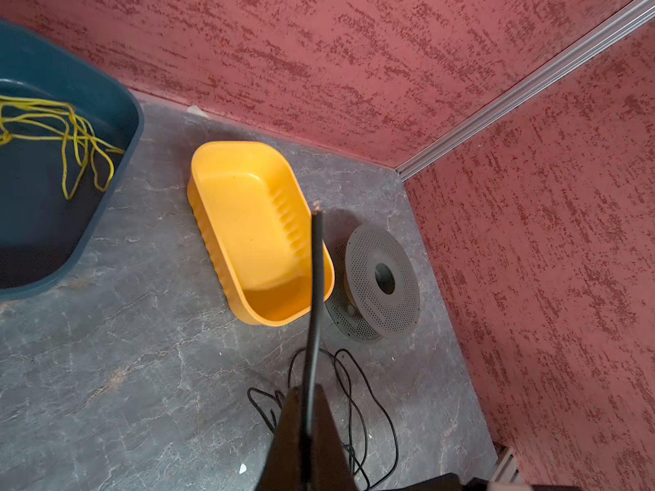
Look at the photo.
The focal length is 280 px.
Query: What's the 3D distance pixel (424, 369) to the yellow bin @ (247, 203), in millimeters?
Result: Roughly 481mm.
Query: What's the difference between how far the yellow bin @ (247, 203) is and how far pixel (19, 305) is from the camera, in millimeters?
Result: About 207mm.
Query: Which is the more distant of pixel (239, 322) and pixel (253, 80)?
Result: That's pixel (253, 80).
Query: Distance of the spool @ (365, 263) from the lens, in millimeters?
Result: 484mm, roughly.
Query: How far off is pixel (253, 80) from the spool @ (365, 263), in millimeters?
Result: 338mm or so.
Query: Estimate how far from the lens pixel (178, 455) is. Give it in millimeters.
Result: Maybe 276mm.
